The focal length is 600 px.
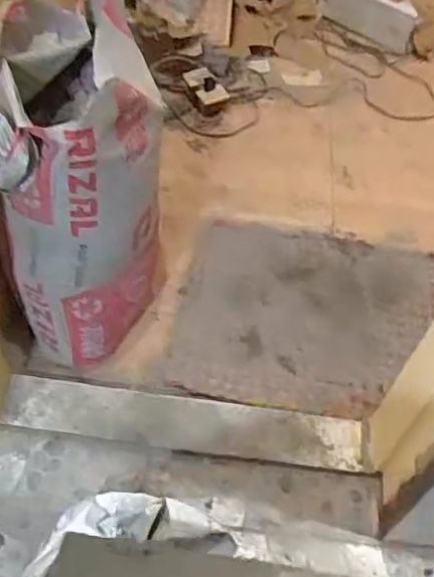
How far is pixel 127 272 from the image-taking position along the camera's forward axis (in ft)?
3.100

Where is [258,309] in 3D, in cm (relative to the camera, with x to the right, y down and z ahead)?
(7.6, 3.9, 110.9)

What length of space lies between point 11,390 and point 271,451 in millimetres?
412

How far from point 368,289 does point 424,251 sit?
6.70 inches

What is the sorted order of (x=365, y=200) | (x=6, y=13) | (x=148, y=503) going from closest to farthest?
(x=148, y=503), (x=6, y=13), (x=365, y=200)

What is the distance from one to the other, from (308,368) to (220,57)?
796 mm

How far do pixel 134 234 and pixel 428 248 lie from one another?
641 mm

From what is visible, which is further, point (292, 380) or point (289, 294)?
point (289, 294)

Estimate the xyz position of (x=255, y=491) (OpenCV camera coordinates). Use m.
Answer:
(0.057, 0.302, 0.879)

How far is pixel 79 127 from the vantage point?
66.6 centimetres

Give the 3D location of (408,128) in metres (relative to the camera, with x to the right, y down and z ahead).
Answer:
(0.447, -0.374, 1.421)

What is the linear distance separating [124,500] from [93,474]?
18.2cm

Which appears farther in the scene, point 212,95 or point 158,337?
point 212,95

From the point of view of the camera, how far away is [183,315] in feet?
3.549

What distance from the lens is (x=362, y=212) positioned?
4.167ft

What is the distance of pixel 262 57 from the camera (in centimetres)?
152.2

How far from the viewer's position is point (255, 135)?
4.526 feet

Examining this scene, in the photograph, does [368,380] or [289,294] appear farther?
[289,294]

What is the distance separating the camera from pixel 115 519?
2.306 feet

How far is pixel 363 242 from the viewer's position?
1.206m

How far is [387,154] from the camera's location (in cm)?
137.5

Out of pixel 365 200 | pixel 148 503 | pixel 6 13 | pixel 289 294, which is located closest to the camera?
pixel 148 503

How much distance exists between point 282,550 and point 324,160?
85.5 centimetres
